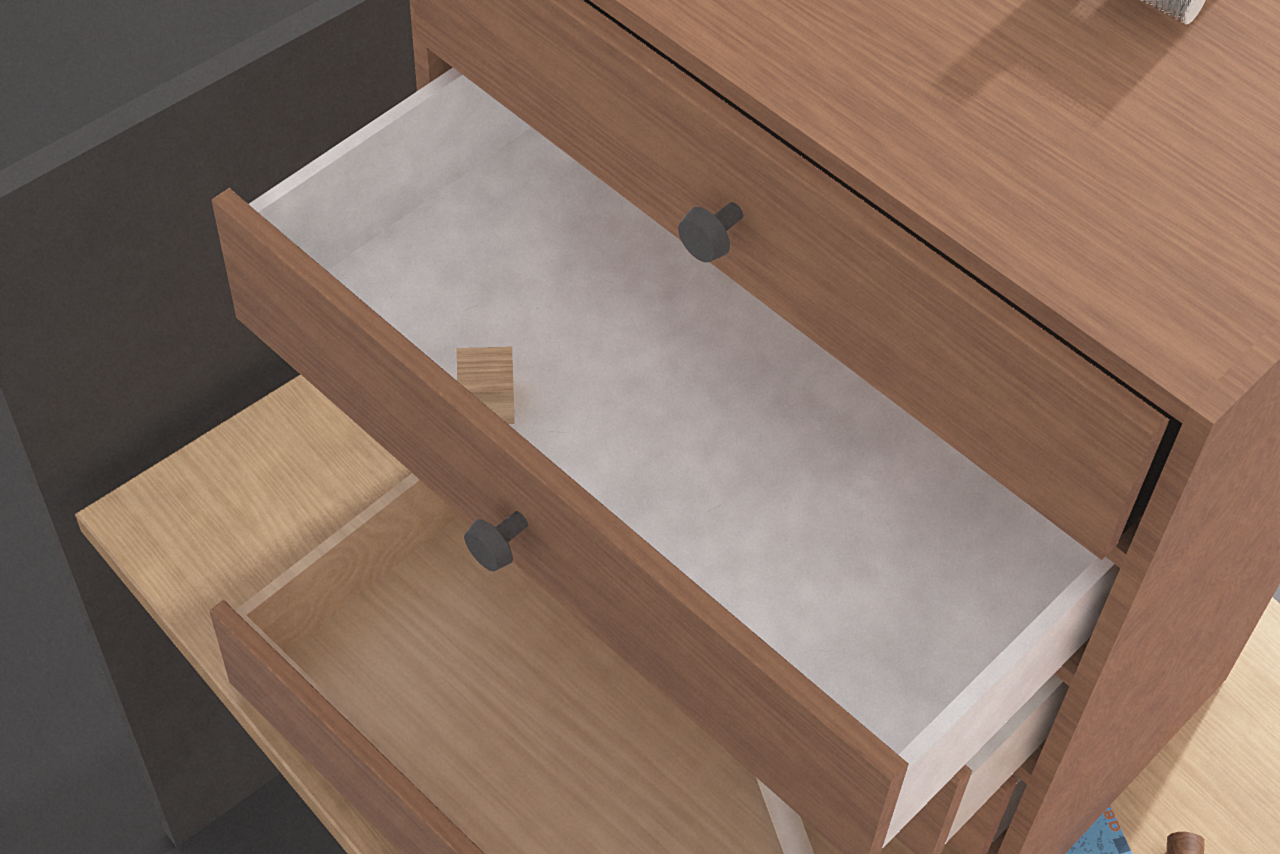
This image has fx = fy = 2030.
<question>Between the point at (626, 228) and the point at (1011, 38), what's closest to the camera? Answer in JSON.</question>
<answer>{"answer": "point at (1011, 38)"}</answer>
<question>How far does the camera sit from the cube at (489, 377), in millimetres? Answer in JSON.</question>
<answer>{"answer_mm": 1088}</answer>
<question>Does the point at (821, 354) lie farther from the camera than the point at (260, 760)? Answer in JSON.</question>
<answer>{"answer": false}</answer>
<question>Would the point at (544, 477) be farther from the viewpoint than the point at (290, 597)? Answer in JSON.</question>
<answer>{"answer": false}</answer>
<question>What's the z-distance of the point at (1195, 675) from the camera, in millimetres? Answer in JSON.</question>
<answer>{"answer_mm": 1301}</answer>
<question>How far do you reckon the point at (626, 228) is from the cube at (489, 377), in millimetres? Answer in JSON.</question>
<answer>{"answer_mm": 156}</answer>
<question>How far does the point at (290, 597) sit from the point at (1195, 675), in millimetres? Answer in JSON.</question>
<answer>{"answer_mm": 600}</answer>
